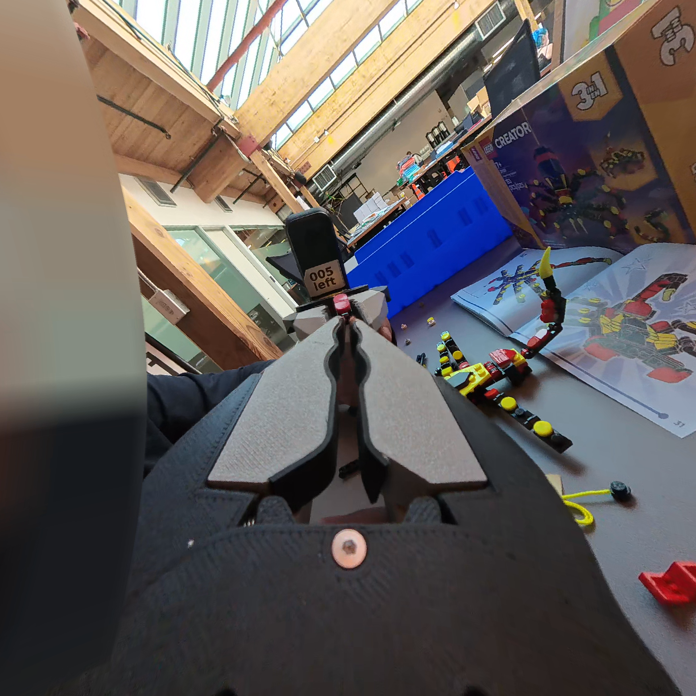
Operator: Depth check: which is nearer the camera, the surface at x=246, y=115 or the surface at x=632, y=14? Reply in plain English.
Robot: Measured from the camera, the closer of the surface at x=246, y=115 and the surface at x=632, y=14 is the surface at x=632, y=14.
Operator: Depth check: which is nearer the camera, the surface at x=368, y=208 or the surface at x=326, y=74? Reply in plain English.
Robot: Measured from the camera, the closer of the surface at x=368, y=208 and the surface at x=326, y=74 is the surface at x=368, y=208.
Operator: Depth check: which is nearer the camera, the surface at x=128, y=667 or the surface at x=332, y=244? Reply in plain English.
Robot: Measured from the camera, the closer of the surface at x=128, y=667 and the surface at x=332, y=244 is the surface at x=128, y=667.
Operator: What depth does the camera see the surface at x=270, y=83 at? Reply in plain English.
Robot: The z-distance from the camera to the surface at x=270, y=83 is 4.59 m.
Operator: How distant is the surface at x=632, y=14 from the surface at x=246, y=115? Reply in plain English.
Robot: A straight line from the surface at x=246, y=115 to the surface at x=632, y=14 would be 6.15 m long.
